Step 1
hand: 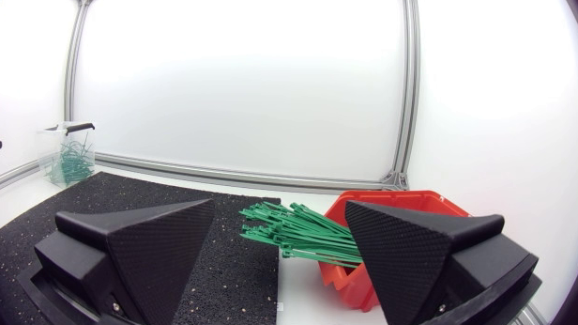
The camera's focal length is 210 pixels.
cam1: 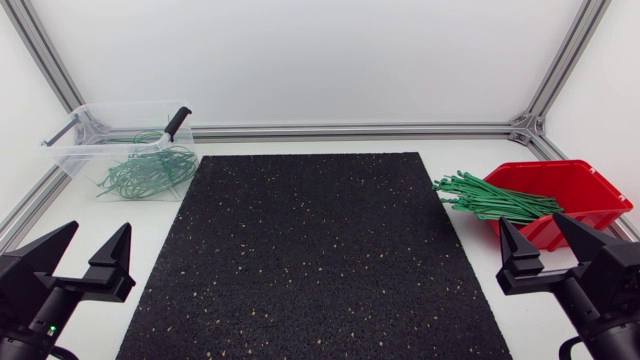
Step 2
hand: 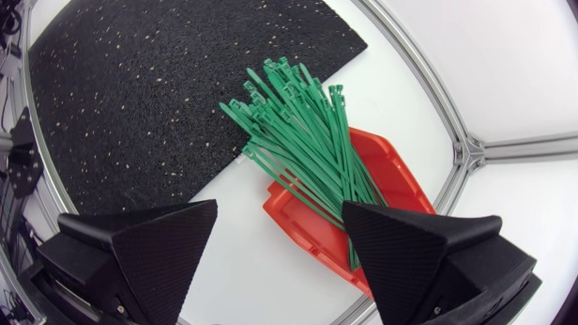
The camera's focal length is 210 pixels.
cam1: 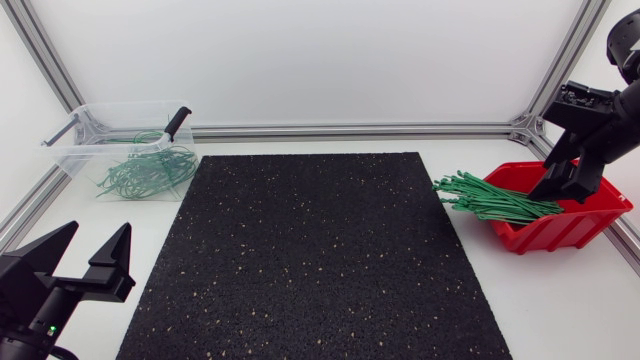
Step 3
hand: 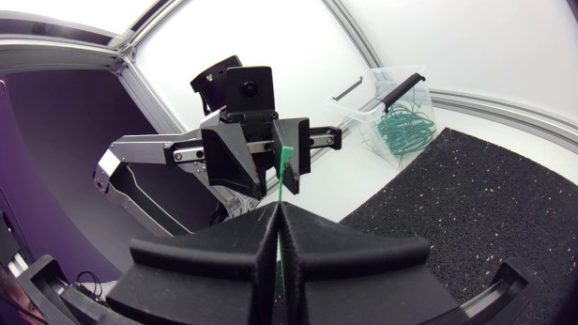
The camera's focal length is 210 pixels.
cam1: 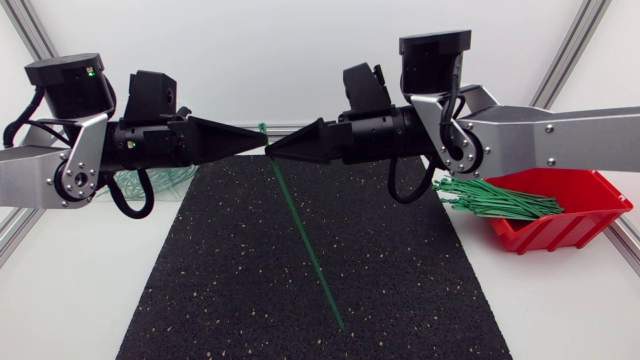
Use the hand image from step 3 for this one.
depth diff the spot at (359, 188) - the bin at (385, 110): 15 cm
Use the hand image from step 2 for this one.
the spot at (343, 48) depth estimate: 33 cm
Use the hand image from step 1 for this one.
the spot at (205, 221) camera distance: 9 cm
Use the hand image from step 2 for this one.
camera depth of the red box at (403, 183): 24 cm
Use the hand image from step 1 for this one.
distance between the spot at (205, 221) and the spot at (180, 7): 73 cm
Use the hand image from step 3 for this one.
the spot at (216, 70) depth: 24 cm
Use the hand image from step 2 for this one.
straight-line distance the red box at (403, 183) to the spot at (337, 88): 14 cm
